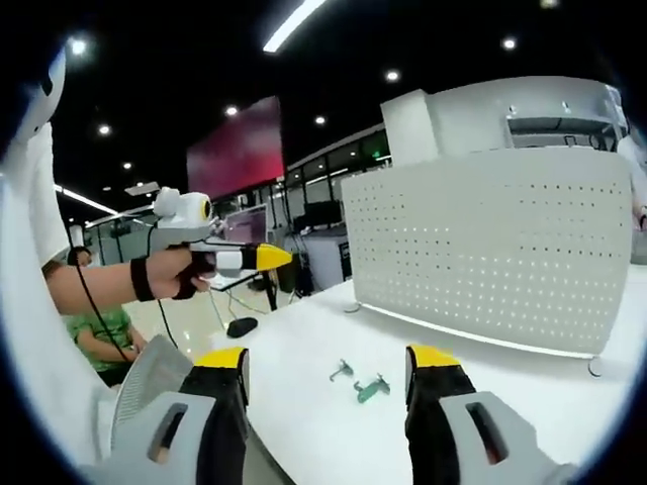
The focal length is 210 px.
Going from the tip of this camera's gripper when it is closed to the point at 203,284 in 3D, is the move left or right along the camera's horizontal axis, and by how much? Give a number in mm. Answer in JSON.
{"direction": "left", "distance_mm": 182}

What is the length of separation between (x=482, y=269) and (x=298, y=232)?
9.446ft

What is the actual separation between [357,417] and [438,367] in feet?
0.847

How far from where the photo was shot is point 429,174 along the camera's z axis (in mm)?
372

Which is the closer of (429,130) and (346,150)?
(429,130)

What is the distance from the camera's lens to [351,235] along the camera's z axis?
595mm

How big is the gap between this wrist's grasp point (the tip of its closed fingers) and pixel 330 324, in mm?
444

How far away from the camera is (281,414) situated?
0.260 metres

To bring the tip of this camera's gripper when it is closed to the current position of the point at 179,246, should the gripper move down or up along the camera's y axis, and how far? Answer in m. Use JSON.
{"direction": "up", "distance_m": 0.059}

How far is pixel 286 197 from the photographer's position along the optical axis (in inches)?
213.26

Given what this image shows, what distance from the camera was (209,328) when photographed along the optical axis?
2.057 meters

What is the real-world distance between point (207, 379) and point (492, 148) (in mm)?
2980

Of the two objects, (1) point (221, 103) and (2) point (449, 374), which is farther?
(1) point (221, 103)

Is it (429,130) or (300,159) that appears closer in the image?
(429,130)

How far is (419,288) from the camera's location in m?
0.453

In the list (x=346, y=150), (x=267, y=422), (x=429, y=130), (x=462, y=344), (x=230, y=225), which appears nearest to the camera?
(x=267, y=422)

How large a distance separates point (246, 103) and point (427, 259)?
3232mm

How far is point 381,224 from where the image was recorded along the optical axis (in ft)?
1.651

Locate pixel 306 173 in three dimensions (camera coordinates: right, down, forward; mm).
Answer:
(-505, -1918, 5142)

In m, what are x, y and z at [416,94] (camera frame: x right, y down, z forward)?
(1.183, -2.058, 2.100)

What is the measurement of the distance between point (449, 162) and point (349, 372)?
439 millimetres

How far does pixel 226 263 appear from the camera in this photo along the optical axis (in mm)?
233

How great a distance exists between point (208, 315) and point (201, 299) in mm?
800

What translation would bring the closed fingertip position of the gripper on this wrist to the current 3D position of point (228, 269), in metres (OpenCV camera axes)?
(-0.128, -0.031, 0.108)

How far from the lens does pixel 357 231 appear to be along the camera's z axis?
1.885 ft

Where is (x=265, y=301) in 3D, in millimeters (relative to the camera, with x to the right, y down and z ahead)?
(-807, 689, 2669)

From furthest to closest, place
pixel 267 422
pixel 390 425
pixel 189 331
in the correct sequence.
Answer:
pixel 189 331 > pixel 267 422 > pixel 390 425
